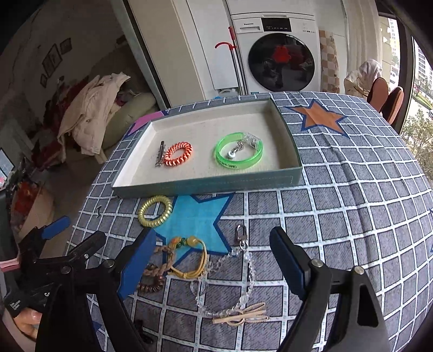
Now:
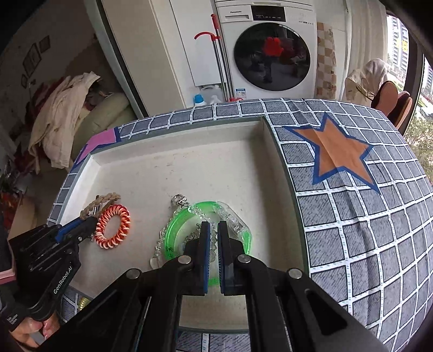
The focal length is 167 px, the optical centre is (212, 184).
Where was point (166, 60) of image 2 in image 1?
[191, 65]
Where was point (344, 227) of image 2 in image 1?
[321, 148]
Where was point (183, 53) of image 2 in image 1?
[204, 59]
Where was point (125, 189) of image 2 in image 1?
[184, 138]
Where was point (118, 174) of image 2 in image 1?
[176, 132]
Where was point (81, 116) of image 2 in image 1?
[112, 111]
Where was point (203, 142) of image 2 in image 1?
[235, 113]
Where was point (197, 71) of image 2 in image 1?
[216, 76]
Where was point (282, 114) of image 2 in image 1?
[283, 100]
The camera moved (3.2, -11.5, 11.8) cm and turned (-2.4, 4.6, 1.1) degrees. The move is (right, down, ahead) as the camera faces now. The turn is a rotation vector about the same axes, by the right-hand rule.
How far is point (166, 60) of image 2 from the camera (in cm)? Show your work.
Same point in image 1: (191, 65)
Lens distortion: too large to triangulate
Depth ≈ 64.7 cm
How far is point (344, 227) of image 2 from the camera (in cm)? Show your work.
Same point in image 1: (321, 148)
Lens distortion: too large to triangulate
Depth ≈ 12.3 cm
